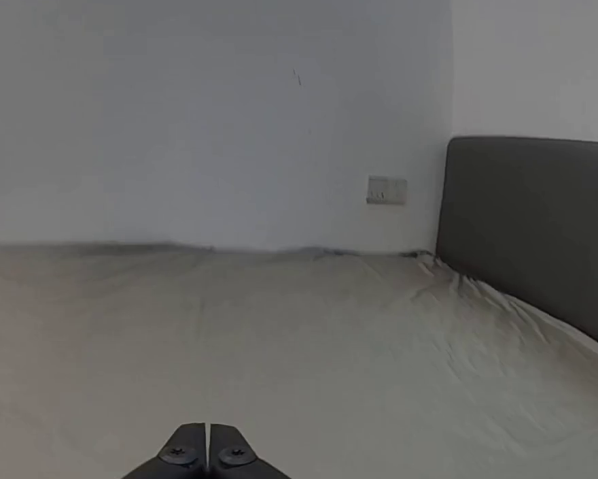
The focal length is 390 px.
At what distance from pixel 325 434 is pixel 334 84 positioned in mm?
1216

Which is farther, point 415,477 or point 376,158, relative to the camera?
point 376,158

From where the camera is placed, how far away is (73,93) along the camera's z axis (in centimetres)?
112.4

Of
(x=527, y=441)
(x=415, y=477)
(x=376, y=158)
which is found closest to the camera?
(x=415, y=477)

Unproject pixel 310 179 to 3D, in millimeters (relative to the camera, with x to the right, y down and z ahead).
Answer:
(47, -218, 1425)

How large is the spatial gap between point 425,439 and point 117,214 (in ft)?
3.885

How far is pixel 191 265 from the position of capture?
3.814ft

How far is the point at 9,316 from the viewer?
654mm

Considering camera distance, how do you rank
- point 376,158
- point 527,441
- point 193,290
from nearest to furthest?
point 527,441
point 193,290
point 376,158

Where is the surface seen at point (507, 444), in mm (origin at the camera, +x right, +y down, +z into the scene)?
(333, 297, 490)

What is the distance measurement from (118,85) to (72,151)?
285 millimetres

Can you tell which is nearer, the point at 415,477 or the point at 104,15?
the point at 415,477

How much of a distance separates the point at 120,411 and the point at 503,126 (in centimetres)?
142.4

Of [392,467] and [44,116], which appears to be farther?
[44,116]

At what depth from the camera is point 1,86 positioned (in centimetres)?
103.2

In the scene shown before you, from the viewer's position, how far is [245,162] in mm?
1345

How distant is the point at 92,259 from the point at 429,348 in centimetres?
99.3

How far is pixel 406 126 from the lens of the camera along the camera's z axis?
1482mm

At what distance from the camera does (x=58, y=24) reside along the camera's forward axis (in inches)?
41.36

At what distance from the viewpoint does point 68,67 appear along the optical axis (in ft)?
3.603

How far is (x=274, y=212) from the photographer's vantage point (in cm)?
141.4

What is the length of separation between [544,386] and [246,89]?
122.9cm

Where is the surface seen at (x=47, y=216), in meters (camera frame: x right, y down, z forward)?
(-0.892, -0.094, 1.184)
